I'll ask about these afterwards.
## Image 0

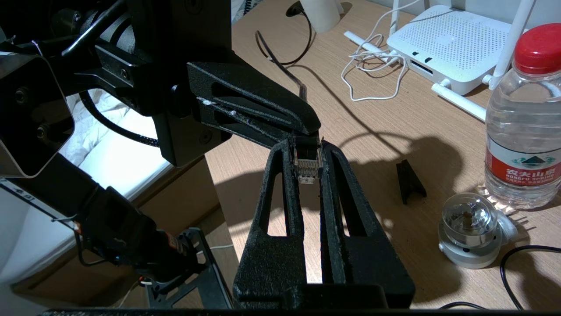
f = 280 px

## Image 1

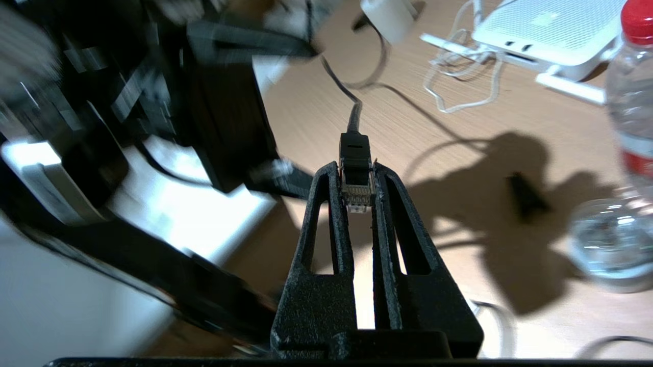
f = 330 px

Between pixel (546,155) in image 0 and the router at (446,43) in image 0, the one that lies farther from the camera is the router at (446,43) in image 0.
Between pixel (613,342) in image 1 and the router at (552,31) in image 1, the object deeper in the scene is the router at (552,31) in image 1.
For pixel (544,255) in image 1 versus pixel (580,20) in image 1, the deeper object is pixel (580,20) in image 1.
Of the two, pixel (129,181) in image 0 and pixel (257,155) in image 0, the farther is pixel (129,181) in image 0.
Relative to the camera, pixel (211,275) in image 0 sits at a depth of 0.559 metres.
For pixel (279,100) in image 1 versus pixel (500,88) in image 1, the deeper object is pixel (279,100) in image 1.
